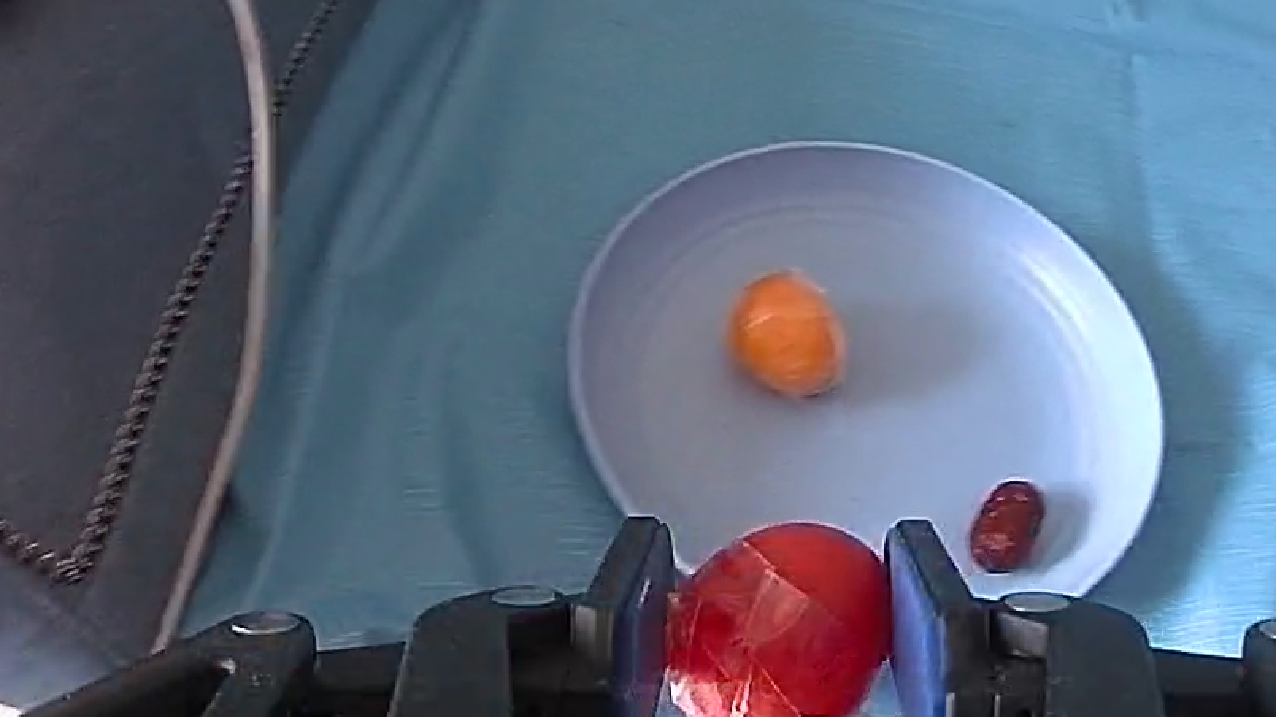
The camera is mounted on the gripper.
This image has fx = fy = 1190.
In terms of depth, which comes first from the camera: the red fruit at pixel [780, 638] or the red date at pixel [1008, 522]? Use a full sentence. The red fruit at pixel [780, 638] and the red date at pixel [1008, 522] differ in depth, and the closer of them is the red fruit.
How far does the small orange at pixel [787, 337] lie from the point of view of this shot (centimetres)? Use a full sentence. The small orange at pixel [787, 337] appears at a camera distance of 37.6 cm.
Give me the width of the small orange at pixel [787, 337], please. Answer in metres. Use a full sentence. To fit around the small orange at pixel [787, 337], the fingers should spread 0.034 m.
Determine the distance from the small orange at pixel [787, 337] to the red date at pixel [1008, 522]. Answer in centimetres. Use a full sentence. The real-world distance between the small orange at pixel [787, 337] and the red date at pixel [1008, 522] is approximately 9.1 cm.
